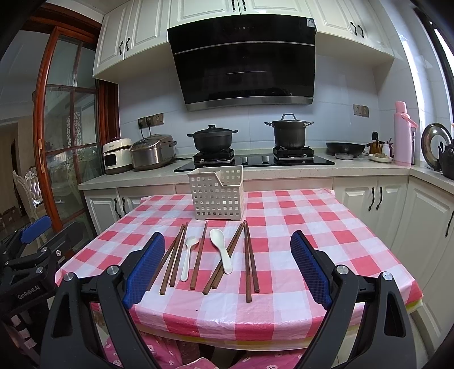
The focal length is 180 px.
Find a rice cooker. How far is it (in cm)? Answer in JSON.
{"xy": [115, 151], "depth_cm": 101.9}
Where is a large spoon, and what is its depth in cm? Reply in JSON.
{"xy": [216, 235], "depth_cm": 41.0}
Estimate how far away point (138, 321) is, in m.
0.213
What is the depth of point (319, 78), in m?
1.029
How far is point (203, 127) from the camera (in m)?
1.268
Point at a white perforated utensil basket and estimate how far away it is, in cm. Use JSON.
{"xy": [216, 188], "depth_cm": 48.4}
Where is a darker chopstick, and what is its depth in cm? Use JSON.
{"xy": [202, 240], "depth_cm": 41.4}
